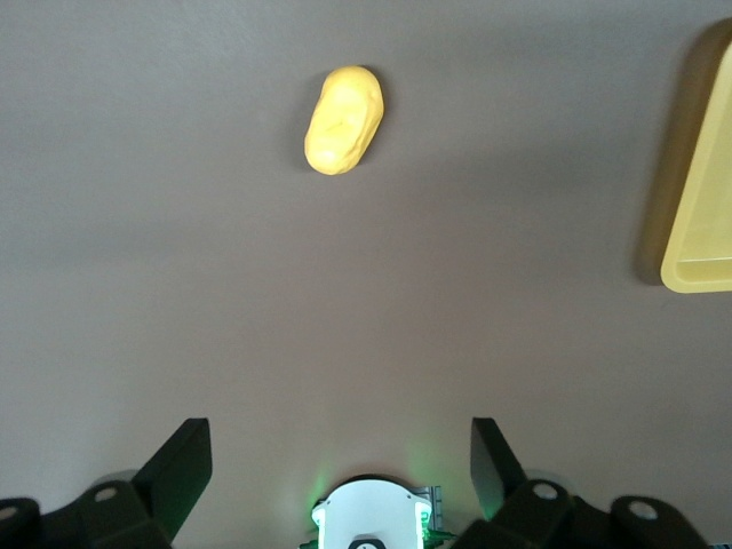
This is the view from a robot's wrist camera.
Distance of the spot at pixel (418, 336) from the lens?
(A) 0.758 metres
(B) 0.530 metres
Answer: B
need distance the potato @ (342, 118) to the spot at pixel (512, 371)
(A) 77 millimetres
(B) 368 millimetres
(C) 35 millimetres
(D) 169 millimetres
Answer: B
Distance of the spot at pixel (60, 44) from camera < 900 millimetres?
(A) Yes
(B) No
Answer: A
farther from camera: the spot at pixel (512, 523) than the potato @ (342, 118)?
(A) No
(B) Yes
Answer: A
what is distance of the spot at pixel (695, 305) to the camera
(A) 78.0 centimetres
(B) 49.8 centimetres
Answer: B
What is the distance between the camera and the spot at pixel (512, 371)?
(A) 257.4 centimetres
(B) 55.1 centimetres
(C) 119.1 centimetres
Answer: B
